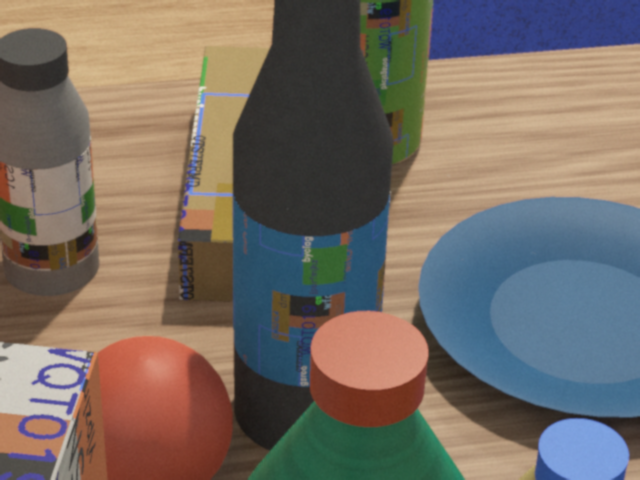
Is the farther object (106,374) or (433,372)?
(433,372)

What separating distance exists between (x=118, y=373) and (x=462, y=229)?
218mm

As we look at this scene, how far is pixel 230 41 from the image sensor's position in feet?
8.056

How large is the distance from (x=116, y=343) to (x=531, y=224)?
236mm

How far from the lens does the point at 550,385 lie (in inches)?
27.06

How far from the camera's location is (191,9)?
2527 mm

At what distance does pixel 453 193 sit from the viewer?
812 millimetres

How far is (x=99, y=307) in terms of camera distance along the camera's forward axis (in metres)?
0.735

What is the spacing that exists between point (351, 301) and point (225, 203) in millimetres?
139

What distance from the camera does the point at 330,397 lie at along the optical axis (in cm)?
41.0

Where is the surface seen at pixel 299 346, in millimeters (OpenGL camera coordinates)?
(-8, -41, -627)

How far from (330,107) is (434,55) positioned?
1764 millimetres

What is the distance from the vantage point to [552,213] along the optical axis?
777 mm

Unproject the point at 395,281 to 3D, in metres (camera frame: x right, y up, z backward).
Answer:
(0.035, -0.019, -0.756)

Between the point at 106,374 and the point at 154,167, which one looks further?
the point at 154,167

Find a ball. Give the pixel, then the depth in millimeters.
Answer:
(162, 411), 600 millimeters

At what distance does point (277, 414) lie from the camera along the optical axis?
65.2 cm

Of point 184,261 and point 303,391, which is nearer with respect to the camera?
point 303,391
